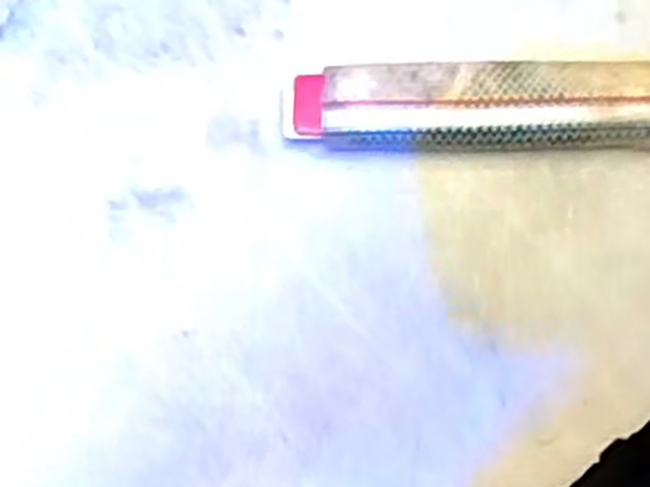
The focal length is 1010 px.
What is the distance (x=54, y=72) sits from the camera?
332 millimetres

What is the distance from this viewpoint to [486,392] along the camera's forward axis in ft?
1.042

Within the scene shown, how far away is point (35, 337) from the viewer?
326mm

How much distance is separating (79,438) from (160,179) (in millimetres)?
86

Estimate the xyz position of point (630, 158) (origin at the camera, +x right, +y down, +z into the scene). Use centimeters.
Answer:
(9.9, -2.7, 32.3)

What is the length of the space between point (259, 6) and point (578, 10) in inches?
4.10

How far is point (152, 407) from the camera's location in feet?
1.052

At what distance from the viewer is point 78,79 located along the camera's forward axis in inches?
13.07

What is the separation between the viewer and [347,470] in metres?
0.317

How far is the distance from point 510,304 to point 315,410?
71 mm

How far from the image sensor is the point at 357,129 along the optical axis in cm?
31.5

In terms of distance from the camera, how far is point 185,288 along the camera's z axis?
324mm

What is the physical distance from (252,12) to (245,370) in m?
0.116

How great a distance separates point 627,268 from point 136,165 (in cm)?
16.1

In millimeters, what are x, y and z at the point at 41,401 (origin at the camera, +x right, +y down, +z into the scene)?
(-90, 51, 324)

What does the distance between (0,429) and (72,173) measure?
85mm

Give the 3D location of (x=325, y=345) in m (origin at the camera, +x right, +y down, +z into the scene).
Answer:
(0.000, 0.033, 0.321)

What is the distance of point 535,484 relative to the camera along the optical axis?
1.035 ft
